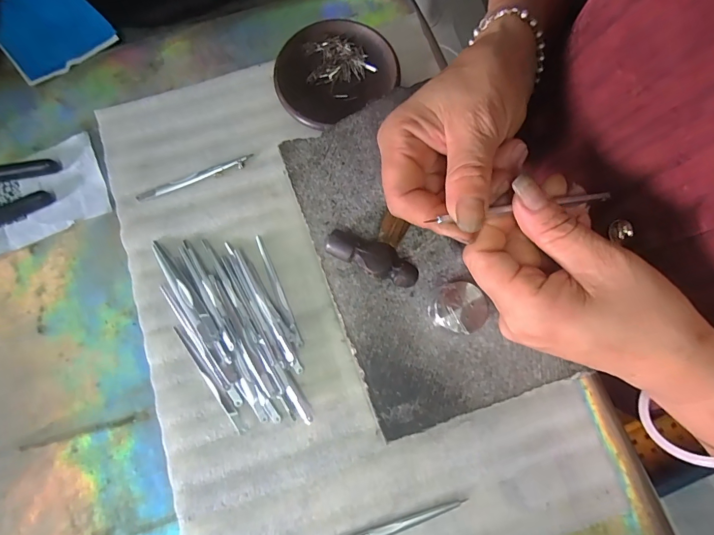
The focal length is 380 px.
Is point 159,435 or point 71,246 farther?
point 71,246

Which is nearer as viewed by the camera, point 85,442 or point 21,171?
point 85,442

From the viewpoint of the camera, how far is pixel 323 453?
29.4cm

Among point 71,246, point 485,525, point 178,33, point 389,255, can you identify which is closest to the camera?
point 389,255

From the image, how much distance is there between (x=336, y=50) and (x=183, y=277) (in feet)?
0.831

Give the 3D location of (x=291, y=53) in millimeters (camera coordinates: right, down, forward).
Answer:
(-62, -203, 364)

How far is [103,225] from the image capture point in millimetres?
336

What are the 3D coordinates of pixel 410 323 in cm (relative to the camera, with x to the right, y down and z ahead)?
(3.7, 3.9, 26.3)

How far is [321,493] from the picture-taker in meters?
0.287

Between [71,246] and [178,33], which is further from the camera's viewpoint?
[178,33]

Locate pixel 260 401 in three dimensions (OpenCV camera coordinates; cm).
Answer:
(-7.5, 10.4, 29.7)

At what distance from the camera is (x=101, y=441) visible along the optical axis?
29.8cm

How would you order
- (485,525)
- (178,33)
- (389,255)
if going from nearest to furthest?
(389,255) → (485,525) → (178,33)

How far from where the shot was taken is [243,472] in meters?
0.291

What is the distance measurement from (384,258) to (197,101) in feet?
0.841

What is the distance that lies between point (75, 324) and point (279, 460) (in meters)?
0.205

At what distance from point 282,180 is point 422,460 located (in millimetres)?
260

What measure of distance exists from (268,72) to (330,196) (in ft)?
0.567

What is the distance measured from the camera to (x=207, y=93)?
0.368m

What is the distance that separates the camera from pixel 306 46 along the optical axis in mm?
364

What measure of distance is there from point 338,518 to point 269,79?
38.3 centimetres

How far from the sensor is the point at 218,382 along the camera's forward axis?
300 mm

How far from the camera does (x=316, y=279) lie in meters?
0.327
